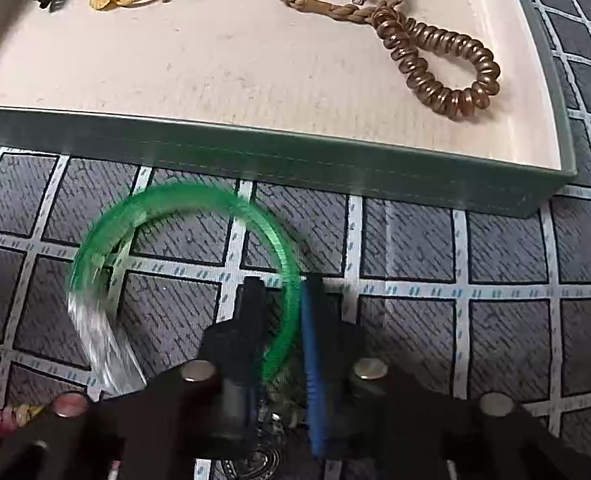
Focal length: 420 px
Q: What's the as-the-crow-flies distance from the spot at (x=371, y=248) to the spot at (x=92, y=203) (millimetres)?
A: I'd say 103 millimetres.
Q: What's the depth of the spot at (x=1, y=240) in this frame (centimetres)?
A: Close to 13.6 centimetres.
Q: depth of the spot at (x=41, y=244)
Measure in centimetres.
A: Roughly 13.6 centimetres.
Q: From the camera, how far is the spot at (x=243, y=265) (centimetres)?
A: About 13.6 centimetres from the camera.
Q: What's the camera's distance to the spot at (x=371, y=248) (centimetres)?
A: About 13.8 centimetres.
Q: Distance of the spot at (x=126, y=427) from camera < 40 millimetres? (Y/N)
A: N
